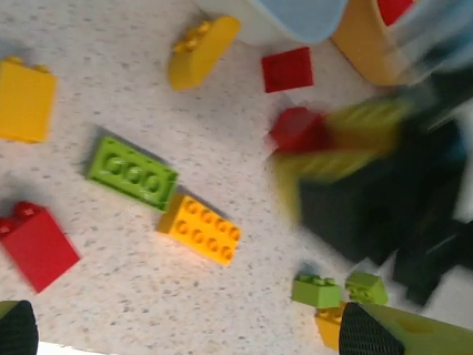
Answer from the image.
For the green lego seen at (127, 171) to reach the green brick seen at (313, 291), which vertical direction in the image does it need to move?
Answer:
down
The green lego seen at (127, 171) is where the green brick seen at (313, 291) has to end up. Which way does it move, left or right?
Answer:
left
